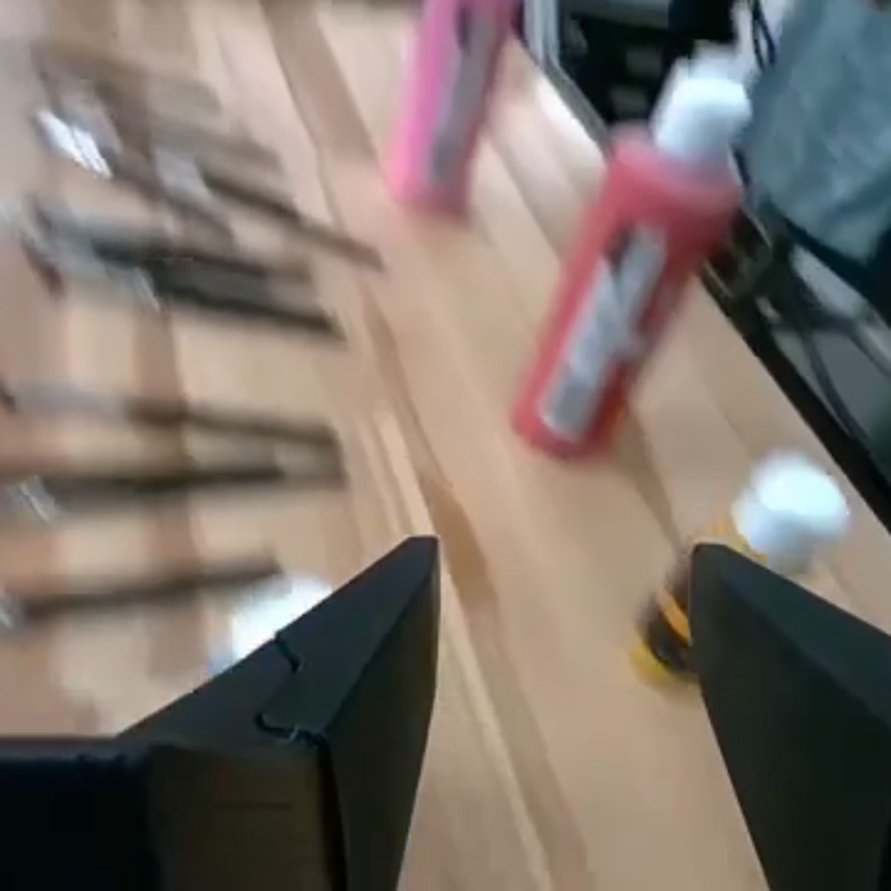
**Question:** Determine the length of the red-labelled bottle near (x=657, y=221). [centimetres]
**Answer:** 16.7

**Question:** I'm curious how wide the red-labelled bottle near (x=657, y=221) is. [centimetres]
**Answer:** 4.5

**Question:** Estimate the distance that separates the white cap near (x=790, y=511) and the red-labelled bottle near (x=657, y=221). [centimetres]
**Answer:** 11.3

